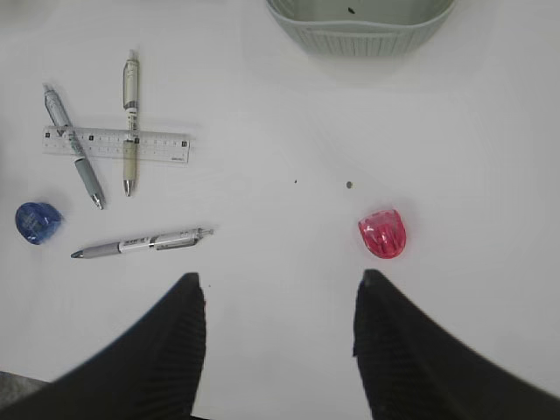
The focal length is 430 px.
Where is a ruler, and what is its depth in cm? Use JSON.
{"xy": [170, 148], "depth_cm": 42.6}
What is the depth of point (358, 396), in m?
0.384
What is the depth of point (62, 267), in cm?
44.9
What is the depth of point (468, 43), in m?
0.384
